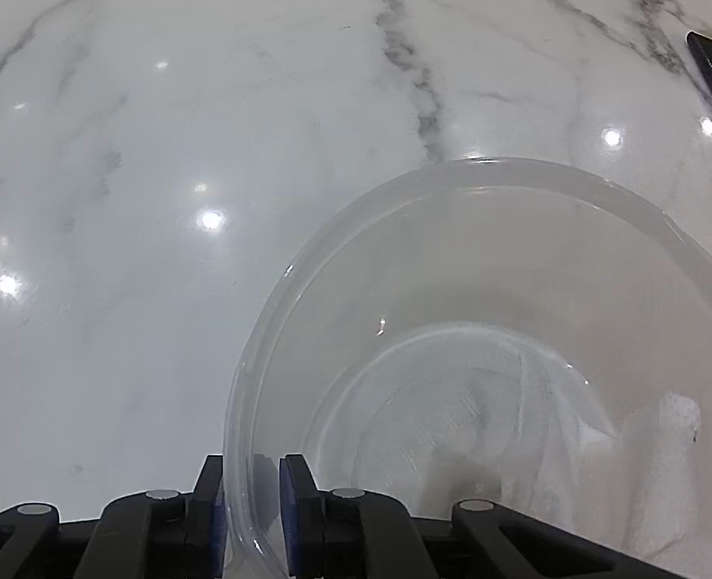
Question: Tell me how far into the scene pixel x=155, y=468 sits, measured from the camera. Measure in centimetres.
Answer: 18.8 cm

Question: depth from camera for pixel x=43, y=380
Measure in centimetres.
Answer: 19.6 cm

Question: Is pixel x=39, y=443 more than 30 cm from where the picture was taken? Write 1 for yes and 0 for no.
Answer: 0

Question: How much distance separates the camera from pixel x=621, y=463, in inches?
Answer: 7.9 in

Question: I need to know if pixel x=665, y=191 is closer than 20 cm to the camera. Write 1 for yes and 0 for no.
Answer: 0

